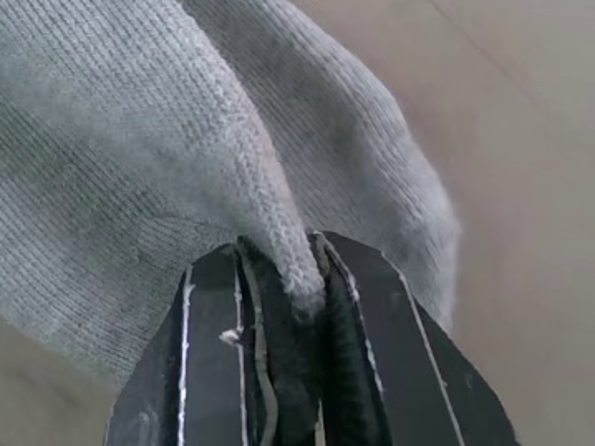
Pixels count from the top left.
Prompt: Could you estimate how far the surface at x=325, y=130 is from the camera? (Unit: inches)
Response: 4.6

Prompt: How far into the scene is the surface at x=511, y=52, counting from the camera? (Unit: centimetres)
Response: 12.9

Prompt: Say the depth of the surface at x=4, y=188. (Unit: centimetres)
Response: 11.1

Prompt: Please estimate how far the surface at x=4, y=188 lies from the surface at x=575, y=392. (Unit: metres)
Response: 0.103

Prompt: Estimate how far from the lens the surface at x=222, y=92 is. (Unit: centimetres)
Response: 9.6

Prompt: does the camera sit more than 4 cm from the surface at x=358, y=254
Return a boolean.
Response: true

